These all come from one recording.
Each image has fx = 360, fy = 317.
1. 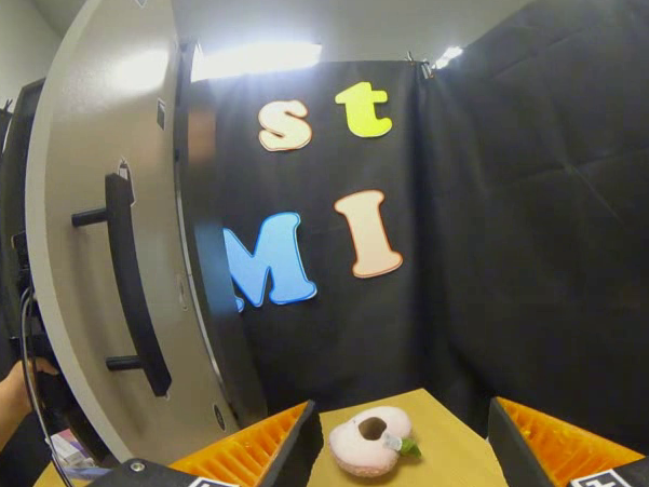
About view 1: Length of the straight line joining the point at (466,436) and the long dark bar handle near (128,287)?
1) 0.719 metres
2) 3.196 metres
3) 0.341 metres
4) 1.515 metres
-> 1
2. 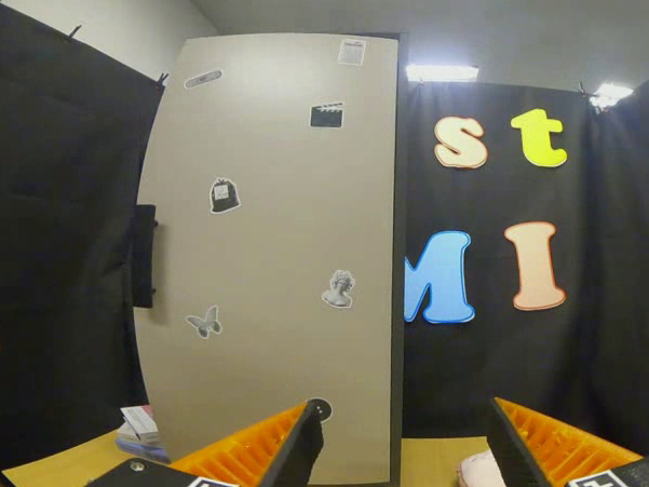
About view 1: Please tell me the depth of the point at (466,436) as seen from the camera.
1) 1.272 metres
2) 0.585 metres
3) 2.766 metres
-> 2
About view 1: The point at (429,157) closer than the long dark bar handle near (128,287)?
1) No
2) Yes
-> 1
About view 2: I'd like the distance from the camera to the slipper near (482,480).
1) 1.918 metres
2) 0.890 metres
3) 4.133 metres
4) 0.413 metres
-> 4
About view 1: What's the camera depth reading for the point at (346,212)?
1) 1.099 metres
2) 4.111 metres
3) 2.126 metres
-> 1
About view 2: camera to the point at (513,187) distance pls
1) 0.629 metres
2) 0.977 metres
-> 2
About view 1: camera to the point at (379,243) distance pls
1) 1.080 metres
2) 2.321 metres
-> 1
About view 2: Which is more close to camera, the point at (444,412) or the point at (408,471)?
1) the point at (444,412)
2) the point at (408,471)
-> 2
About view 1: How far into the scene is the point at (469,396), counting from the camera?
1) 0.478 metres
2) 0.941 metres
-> 2
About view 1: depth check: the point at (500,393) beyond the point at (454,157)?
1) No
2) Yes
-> 1
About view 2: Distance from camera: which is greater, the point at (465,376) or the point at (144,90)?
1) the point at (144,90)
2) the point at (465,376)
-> 1
